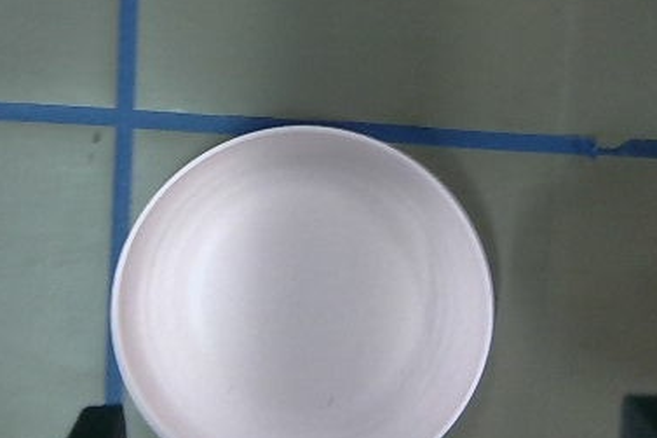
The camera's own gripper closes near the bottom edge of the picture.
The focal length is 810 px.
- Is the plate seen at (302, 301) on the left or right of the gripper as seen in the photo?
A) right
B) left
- B
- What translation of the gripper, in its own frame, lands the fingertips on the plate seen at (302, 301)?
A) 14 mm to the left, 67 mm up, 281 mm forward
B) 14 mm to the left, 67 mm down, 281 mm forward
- B
